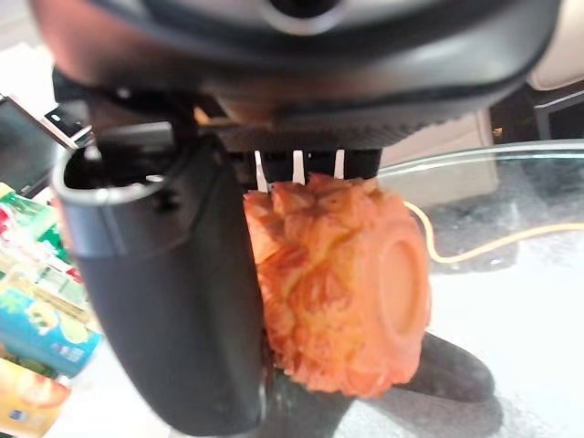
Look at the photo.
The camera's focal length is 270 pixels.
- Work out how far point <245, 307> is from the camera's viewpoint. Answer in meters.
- Approx. 0.07 m.
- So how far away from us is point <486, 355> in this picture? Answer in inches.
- Approx. 5 in.
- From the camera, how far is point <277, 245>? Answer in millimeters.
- Approx. 97 mm.
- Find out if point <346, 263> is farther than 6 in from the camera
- No.
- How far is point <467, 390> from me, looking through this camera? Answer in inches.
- Approx. 5 in.
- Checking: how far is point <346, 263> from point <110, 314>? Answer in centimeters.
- Approx. 6 cm.
